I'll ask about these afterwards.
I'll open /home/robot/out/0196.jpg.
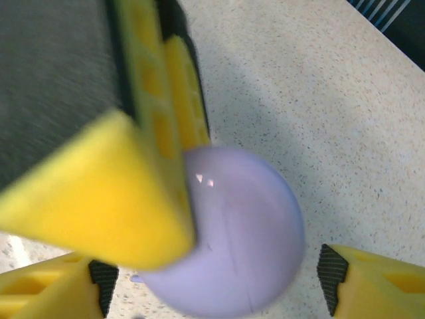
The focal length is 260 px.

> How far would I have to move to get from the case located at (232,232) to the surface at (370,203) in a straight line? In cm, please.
Looks like 33.8 cm.
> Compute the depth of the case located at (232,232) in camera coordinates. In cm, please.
Roughly 6.3 cm from the viewpoint.
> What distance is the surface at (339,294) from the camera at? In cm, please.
That's 8.2 cm.
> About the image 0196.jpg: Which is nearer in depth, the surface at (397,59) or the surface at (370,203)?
The surface at (370,203) is in front.
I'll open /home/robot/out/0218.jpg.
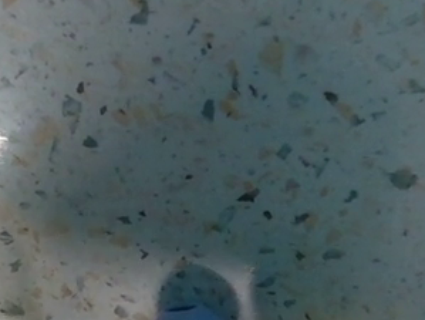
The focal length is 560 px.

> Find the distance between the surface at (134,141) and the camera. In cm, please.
Somewhere near 8.5 cm.
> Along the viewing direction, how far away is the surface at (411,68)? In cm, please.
The camera is 8.1 cm from the surface at (411,68).
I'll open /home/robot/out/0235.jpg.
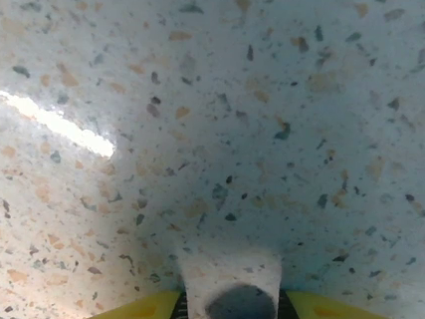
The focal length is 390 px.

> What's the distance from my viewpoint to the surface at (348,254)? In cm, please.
Close to 8.3 cm.
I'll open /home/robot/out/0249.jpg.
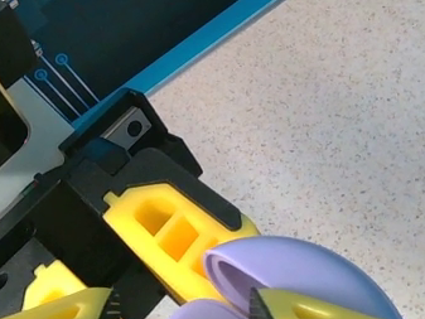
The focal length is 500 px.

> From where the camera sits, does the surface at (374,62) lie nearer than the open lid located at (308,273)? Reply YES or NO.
NO.
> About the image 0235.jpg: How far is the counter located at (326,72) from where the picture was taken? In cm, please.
Depth: 6.7 cm.
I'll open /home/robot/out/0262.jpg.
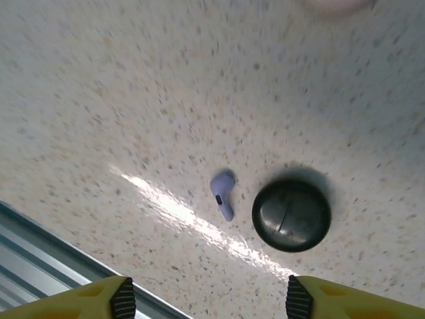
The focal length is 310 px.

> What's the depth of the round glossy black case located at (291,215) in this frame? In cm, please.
Roughly 19.2 cm.
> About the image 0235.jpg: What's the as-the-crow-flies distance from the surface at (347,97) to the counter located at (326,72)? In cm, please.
Just about 0.6 cm.
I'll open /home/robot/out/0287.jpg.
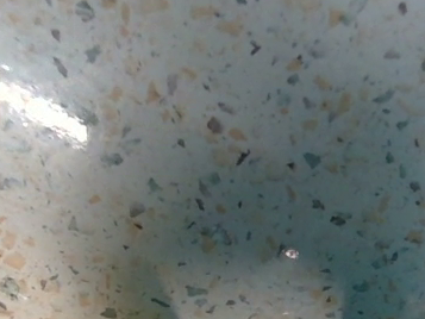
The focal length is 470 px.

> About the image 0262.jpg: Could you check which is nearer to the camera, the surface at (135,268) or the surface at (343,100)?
the surface at (343,100)
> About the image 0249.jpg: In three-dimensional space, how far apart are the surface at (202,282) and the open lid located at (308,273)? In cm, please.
It's about 3.7 cm.
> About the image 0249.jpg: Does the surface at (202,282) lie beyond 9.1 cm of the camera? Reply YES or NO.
YES.
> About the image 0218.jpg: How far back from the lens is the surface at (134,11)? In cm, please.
The surface at (134,11) sits about 7.8 cm away.
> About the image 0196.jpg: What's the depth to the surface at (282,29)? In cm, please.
Maybe 45.8 cm.
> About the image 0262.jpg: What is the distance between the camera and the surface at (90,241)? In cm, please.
Roughly 25.1 cm from the viewpoint.
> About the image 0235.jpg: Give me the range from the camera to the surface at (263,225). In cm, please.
Looks like 8.1 cm.
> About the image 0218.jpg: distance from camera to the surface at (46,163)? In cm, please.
Approximately 8.7 cm.
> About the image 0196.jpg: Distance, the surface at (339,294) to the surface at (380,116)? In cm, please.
About 40.5 cm, straight-line.
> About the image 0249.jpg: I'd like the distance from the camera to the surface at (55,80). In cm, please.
It's roughly 69.7 cm from the lens.
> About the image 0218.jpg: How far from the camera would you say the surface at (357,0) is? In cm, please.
About 7.7 cm from the camera.
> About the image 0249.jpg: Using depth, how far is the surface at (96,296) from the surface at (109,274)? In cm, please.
The distance is about 9.1 cm.
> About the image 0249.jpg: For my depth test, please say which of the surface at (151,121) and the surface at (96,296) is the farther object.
The surface at (151,121) is deeper.
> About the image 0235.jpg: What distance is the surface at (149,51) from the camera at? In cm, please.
Close to 6.8 cm.
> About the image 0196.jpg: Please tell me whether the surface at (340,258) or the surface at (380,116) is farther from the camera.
That's the surface at (380,116).
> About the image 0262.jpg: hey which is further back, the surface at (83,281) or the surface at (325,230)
The surface at (83,281) is deeper.
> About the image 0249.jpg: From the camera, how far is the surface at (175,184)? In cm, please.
Close to 13.7 cm.
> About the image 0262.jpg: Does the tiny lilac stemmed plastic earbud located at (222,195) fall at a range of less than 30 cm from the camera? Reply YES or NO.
YES.
